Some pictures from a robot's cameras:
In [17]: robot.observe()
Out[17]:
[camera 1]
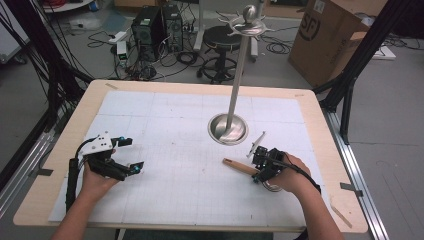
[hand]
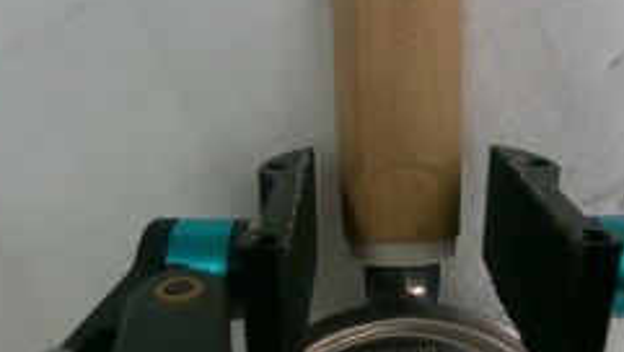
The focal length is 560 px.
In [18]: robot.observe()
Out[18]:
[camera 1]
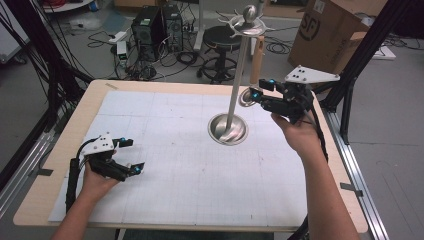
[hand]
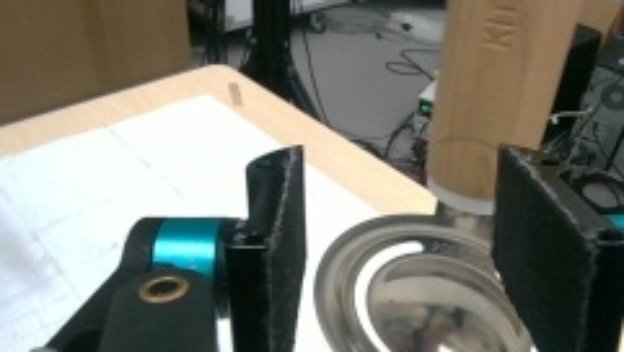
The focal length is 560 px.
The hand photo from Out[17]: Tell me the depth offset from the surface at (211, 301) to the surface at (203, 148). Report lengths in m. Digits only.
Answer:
0.05
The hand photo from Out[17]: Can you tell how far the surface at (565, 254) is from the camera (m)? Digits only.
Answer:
0.07
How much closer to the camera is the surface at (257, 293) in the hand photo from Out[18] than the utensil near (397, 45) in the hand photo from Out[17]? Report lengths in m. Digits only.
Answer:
0.02
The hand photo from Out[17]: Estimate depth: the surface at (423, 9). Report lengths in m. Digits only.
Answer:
0.10
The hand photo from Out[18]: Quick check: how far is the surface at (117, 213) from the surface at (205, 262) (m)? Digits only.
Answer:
0.48
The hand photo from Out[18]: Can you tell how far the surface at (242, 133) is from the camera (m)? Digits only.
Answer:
0.64
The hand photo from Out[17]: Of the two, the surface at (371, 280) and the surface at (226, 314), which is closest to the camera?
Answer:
surface at (226, 314)
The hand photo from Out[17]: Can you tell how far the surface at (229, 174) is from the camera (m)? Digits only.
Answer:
0.11
